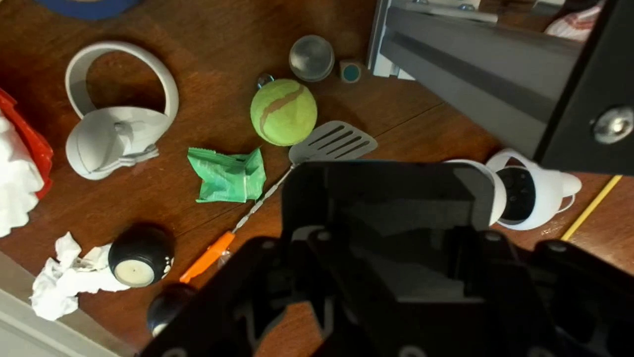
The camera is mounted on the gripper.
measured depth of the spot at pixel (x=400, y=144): 425 mm.
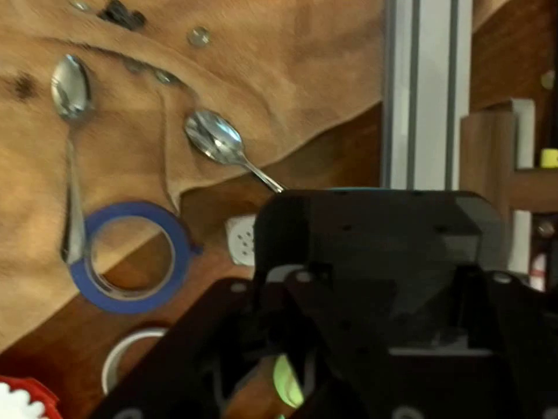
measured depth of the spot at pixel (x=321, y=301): 107 mm.
